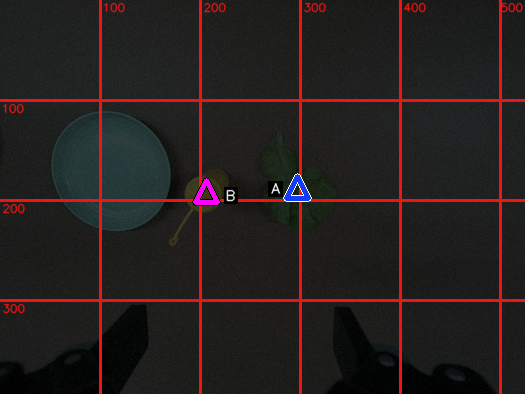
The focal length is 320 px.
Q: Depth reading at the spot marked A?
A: 53.5 centimeters.
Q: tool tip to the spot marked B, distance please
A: 25.1 centimeters.
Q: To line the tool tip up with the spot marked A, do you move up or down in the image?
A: Up.
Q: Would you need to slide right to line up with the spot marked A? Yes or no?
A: Yes.
